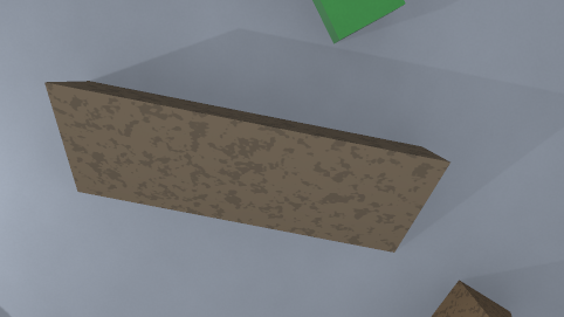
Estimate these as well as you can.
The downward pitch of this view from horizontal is 81°.
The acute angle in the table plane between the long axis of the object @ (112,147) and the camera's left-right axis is 11°.
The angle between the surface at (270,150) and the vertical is 49°.
